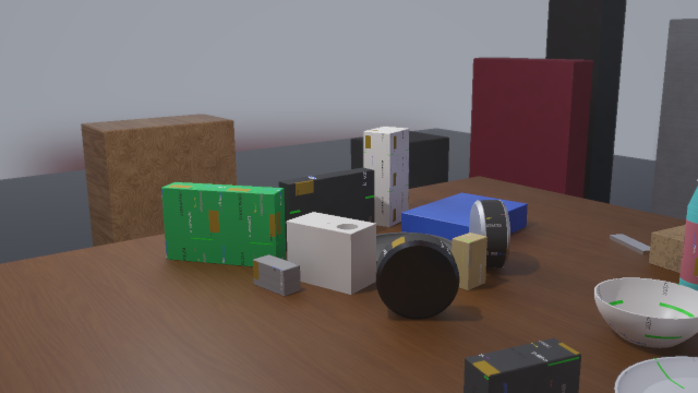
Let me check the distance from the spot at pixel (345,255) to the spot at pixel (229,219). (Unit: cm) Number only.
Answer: 17.7
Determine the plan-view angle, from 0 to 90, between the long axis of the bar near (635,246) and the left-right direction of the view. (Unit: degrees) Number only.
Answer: 77
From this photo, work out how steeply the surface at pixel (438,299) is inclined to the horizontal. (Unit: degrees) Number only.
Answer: 90
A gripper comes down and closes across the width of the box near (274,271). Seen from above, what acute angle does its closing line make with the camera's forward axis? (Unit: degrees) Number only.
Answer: 44
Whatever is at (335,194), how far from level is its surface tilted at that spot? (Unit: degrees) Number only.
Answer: 90
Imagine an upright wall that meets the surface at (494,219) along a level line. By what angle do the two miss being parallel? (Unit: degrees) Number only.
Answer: 40
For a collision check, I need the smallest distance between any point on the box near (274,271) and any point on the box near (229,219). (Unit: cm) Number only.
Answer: 3.7
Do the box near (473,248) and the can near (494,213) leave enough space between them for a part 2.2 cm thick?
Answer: nope
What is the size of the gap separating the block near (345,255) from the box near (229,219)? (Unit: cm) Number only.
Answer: 3.3
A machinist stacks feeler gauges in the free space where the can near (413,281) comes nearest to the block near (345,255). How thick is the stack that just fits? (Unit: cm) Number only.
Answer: 4.8
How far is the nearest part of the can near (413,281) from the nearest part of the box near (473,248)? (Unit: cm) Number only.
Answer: 5.6
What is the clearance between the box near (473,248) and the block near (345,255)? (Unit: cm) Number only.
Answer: 8.8
